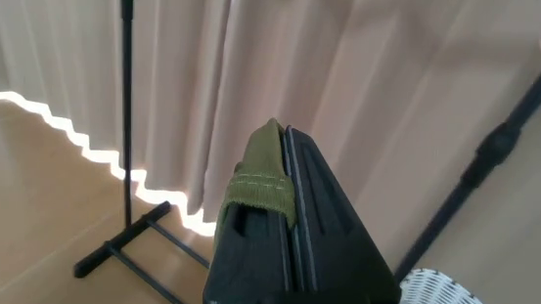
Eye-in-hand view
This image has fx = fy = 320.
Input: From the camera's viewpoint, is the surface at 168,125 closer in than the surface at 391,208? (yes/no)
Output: no
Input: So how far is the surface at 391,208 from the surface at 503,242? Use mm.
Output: 257 millimetres
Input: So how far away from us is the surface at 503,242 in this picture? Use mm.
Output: 773 millimetres
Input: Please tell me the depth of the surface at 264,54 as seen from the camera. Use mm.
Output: 822 millimetres
